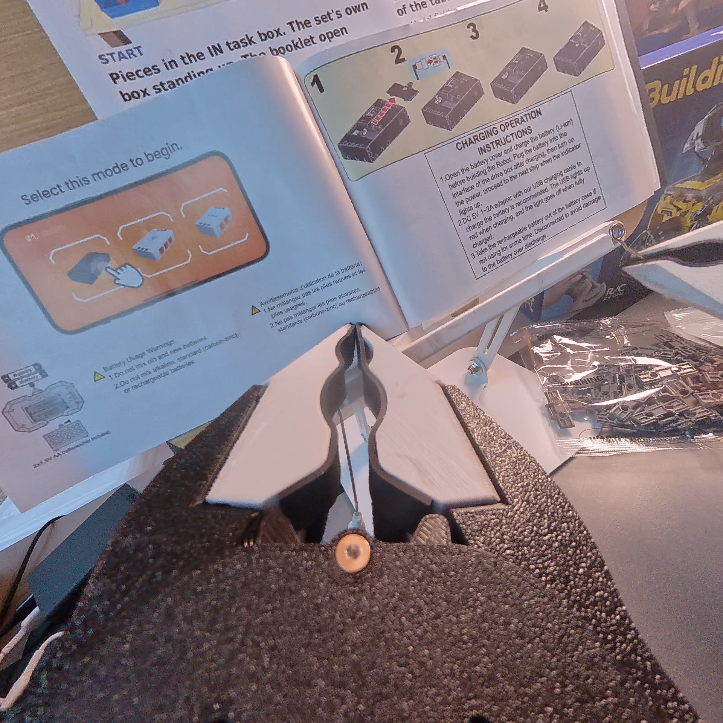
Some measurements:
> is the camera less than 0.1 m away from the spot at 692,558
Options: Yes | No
No
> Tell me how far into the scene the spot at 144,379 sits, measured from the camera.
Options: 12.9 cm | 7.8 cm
12.9 cm
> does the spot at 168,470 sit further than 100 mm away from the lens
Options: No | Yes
No
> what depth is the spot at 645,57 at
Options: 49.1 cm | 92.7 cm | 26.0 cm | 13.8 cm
26.0 cm
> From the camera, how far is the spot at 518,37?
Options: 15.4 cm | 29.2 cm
15.4 cm
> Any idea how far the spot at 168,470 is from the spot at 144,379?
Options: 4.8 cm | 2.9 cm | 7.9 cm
7.9 cm
